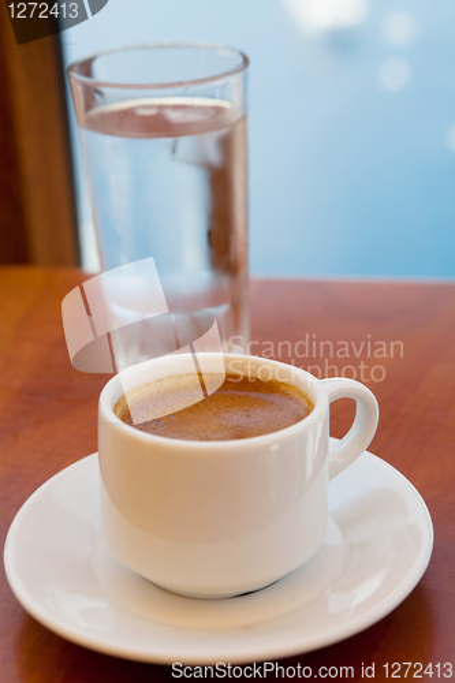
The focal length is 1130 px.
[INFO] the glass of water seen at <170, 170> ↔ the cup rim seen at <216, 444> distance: 18.2 centimetres
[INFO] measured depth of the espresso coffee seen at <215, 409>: 33.8 centimetres
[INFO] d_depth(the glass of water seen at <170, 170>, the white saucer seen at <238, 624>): 15.0 centimetres
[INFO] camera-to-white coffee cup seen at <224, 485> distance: 30.0 centimetres
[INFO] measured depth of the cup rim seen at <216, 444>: 29.9 centimetres
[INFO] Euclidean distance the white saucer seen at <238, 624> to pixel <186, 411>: 6.7 centimetres
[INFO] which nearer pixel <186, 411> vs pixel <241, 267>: pixel <186, 411>
